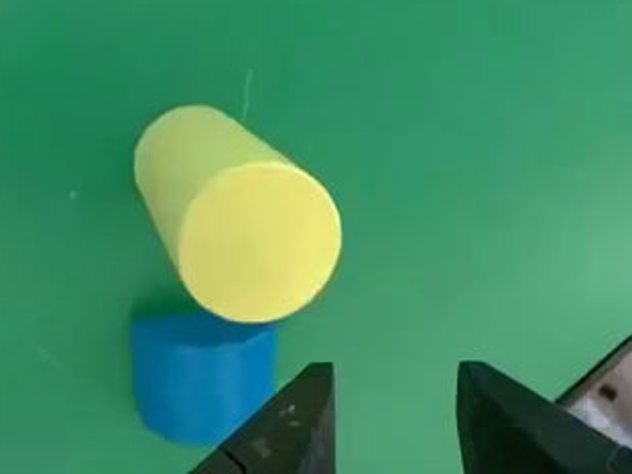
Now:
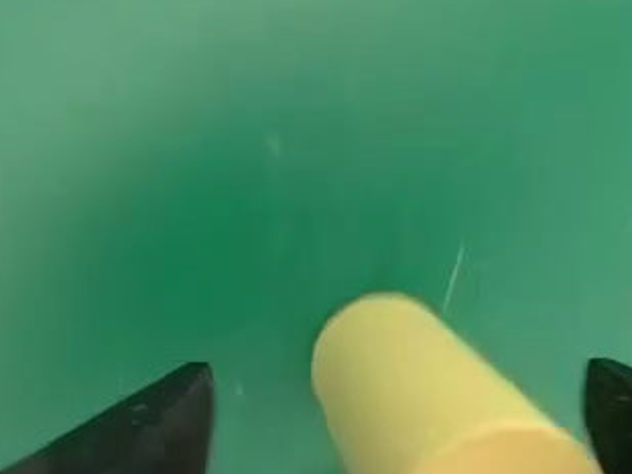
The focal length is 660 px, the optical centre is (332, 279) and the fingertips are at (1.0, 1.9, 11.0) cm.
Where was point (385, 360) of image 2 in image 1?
[178, 145]
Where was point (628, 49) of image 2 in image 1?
out of view
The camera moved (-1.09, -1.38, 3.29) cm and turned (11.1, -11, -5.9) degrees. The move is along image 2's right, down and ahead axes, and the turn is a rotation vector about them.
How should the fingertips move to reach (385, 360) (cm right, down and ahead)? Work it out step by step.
Same point in image 1: (178, 145)
Lens distortion: small
With the camera's turn undone = (178, 145) rotated by (-11.1, 11, 5.9) degrees = (317, 268)
Disparity in y = 268 - 360 = -92 px
Pixels from centre = 268 - 279 = -11 px
Depth = (focal length · move down - pixels from centre · move ahead) / disparity = (660 · (-1.38) - (-11) · 3.29) / (-92) = (-910.8 - (-36.19)) / (-92) = -874.61 / (-92) = 9.5 cm
Right of the camera = (x - centre x) · depth / focal length = (385 - 332) · 9.5 / 660 = 0.8 cm
Down from the camera = (y - centre y) · depth / focal length = (360 - 279) · 9.5 / 660 = 1.2 cm
From the fingertips = (right, down, depth) - fingertips = (0.8, 1.2, 9.5) - (1.0, 1.9, 11.0) = (-0.2, -0.7, -1.5) cm
Between the fingers? maybe
